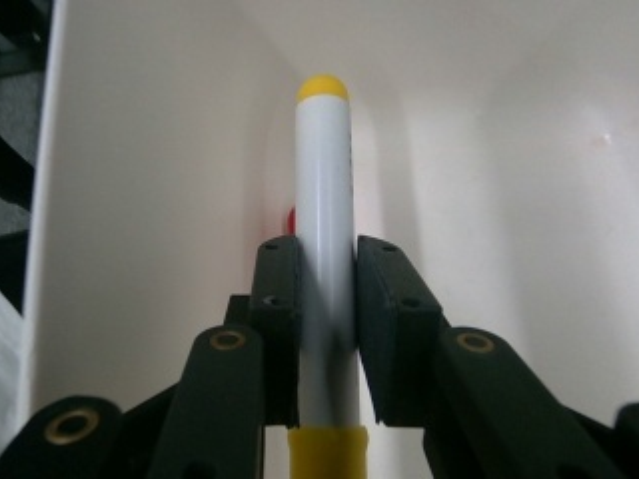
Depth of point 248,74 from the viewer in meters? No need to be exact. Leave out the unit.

0.15

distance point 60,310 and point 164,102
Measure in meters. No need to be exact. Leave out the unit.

0.06

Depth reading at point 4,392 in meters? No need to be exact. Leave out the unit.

0.30

